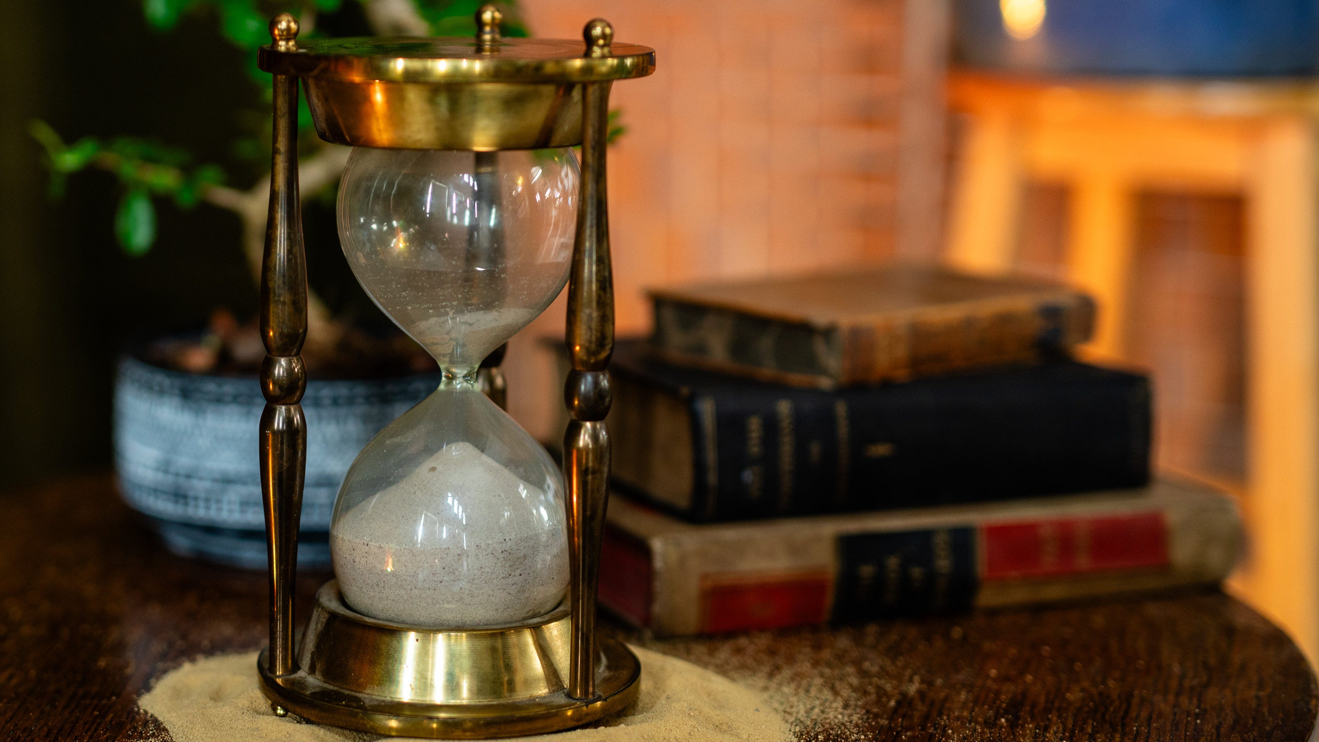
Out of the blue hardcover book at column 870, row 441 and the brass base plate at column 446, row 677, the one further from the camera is the blue hardcover book.
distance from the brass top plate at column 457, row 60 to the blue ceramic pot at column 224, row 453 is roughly 11.6 inches
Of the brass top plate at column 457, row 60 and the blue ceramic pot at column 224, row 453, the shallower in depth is the brass top plate.
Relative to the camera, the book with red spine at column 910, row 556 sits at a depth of 38.6 inches.
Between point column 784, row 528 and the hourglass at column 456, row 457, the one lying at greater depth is point column 784, row 528.
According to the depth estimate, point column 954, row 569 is 38.8 inches from the camera.
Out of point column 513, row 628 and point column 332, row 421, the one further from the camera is point column 332, row 421.
